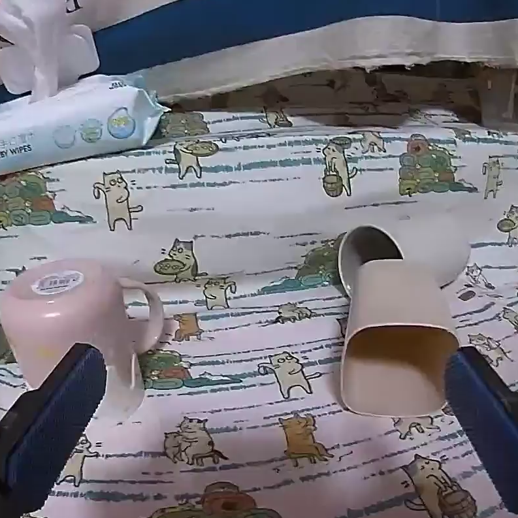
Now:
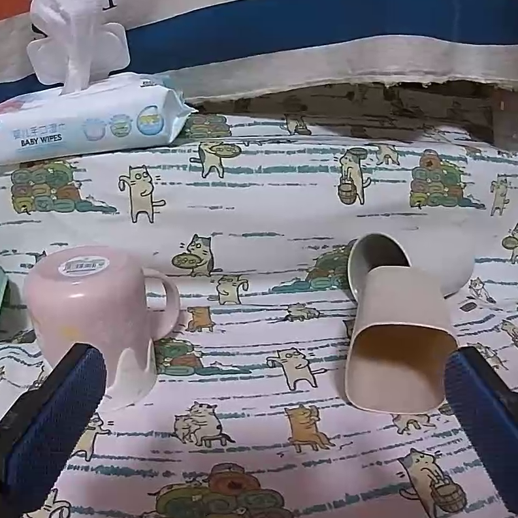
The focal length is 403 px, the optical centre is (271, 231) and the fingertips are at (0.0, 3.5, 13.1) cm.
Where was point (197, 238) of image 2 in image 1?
[178, 243]
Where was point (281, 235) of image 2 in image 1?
[267, 233]
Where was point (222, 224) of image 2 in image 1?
[203, 226]
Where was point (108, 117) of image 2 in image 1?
[78, 123]
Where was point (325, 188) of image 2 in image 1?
[309, 181]
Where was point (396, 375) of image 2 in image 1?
[395, 375]
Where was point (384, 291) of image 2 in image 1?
[377, 288]
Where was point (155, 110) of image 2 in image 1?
[125, 112]
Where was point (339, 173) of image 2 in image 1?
[323, 164]
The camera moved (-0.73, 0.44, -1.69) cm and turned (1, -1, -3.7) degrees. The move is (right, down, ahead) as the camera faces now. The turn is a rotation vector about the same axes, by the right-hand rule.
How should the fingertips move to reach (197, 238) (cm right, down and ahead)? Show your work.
In image 1: (178, 243)
Lens distortion: too large to triangulate
Estimated depth ≈ 35.9 cm
Right of the camera = (x - centre x) · depth / focal length = (197 - 271) · 35.9 / 403 = -6.6 cm
Down from the camera = (y - centre y) · depth / focal length = (238 - 231) · 35.9 / 403 = 0.6 cm
Offset = (right, down, depth) - fingertips = (-6.6, 0.6, 35.9) - (0.0, 3.5, 13.1) = (-6.6, -2.9, 22.8) cm
Is that point where the fingertips would close? no
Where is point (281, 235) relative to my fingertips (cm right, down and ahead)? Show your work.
In image 1: (267, 233)
Lens distortion: small
With the camera's turn undone = (267, 233) rotated by (-1, 1, 3.7) degrees = (274, 240)
Disparity in x = 274 - 281 = -7 px, too small to triangulate
Estimated depth ≈ 37.3 cm
Right of the camera = (x - centre x) · depth / focal length = (281 - 271) · 37.3 / 403 = 0.9 cm
Down from the camera = (y - centre y) · depth / focal length = (235 - 231) · 37.3 / 403 = 0.4 cm
Offset = (right, down, depth) - fingertips = (0.9, 0.4, 37.3) - (0.0, 3.5, 13.1) = (0.9, -3.1, 24.2) cm
Is that point where the fingertips would close? no
